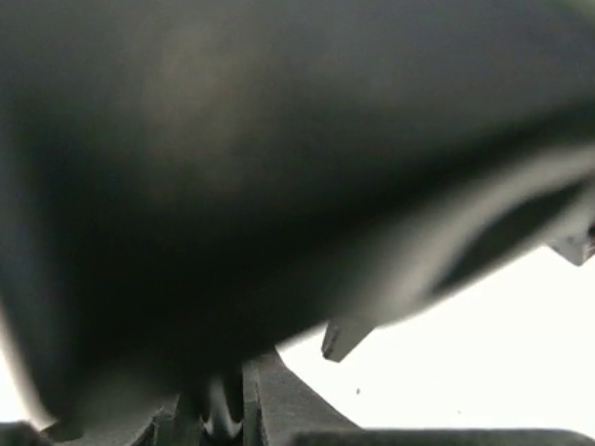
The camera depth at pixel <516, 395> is thirty-five centimetres.
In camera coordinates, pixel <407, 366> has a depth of thirty-five centimetres.
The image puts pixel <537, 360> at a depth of thirty-six centimetres.
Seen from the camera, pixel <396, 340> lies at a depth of thirty-six centimetres.
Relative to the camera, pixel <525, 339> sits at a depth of thirty-seven centimetres.
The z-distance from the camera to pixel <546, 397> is thirty-five centimetres.
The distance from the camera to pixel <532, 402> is thirty-four centimetres.
